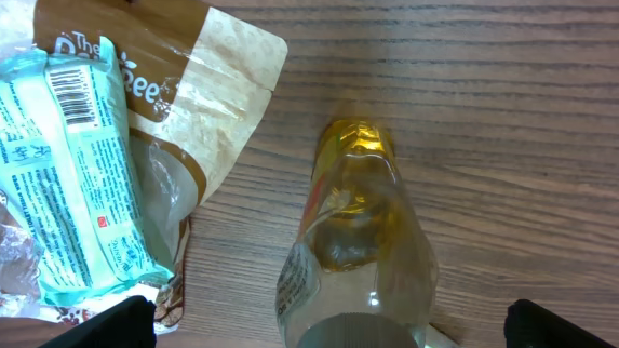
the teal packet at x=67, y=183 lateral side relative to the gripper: left
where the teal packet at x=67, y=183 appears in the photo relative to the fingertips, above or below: above
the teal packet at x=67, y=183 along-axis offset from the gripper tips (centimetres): 7.8
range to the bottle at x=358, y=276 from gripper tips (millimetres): 18
